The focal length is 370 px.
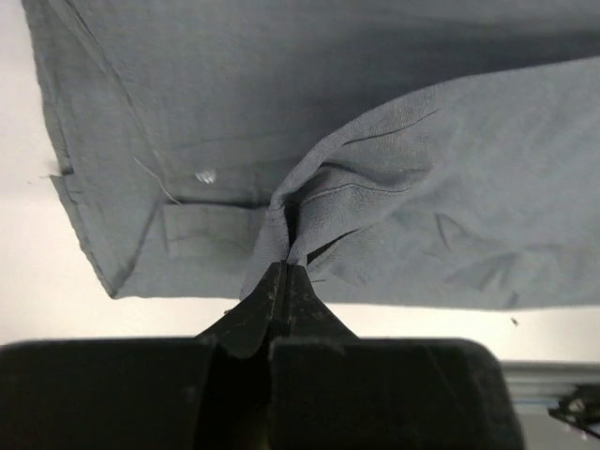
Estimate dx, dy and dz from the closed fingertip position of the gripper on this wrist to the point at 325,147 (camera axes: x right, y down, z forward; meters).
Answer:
(0.016, -0.054, 0.020)

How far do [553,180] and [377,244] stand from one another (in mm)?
117

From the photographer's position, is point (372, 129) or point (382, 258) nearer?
point (372, 129)

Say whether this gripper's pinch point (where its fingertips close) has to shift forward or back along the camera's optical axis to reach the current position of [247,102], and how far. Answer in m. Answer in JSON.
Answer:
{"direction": "forward", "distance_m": 0.039}

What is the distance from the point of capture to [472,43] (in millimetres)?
178

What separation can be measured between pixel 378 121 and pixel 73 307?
0.268 metres

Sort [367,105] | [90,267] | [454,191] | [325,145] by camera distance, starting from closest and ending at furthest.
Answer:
[325,145], [367,105], [454,191], [90,267]

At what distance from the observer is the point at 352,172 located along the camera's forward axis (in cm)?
18.5

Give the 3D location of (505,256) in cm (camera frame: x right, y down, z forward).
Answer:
(15.6, 2.0, 28.0)

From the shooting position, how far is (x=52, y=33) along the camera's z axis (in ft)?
0.530

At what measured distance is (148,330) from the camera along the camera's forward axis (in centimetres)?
31.5

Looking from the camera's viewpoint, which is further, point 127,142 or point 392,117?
point 127,142

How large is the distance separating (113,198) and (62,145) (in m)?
0.039

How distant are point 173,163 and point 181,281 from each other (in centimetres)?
10.3

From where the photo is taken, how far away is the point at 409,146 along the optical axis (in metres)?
0.191

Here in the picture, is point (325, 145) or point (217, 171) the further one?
point (217, 171)

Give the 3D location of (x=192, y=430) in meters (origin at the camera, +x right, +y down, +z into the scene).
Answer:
(-0.010, 0.019, 0.034)

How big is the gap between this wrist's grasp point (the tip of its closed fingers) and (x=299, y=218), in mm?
26

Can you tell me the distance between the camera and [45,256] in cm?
25.0

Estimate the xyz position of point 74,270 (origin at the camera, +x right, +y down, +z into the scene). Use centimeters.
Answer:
(-16.4, 2.9, 26.1)

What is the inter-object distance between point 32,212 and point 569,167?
0.332 meters

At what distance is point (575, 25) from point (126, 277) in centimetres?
30.6

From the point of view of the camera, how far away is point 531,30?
175mm

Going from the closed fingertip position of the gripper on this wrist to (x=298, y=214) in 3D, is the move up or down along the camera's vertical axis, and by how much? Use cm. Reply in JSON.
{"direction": "up", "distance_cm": 2.3}

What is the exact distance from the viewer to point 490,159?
8.40 inches

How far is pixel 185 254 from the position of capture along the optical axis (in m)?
0.255

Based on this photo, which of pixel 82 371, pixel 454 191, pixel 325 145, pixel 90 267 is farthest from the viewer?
pixel 90 267
